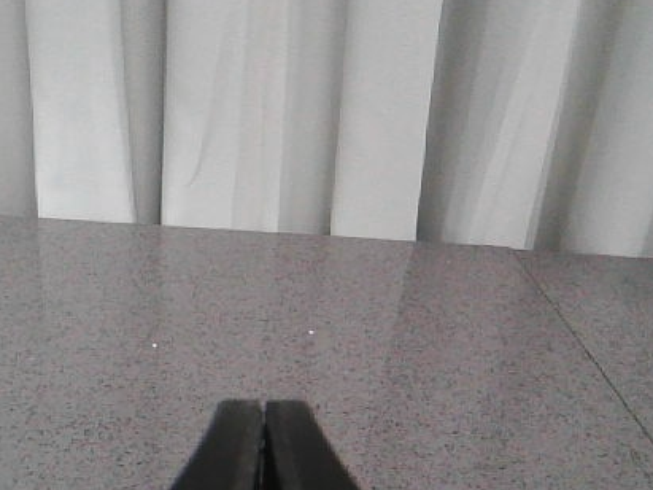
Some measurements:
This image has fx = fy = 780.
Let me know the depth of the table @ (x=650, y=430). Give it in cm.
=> 57.6 cm
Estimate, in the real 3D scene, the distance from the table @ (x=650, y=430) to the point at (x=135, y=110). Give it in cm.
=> 55.2 cm
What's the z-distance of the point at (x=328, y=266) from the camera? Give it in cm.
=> 77.6 cm
